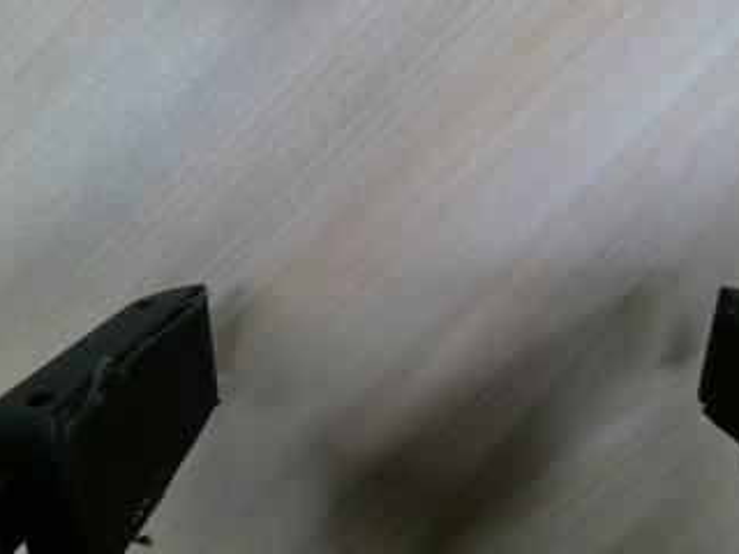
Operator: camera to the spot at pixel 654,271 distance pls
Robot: Looks like 3.9 in.
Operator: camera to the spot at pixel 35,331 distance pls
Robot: Looks like 4.2 in.
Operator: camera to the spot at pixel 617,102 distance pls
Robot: Looks like 3.7 in.
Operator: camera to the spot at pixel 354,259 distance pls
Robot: Looks like 4.0 in.
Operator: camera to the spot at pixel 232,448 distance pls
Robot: Looks like 4.3 in.
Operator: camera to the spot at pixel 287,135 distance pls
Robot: Looks like 3.9 in.
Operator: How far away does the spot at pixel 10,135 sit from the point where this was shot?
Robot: The depth is 4.0 in.
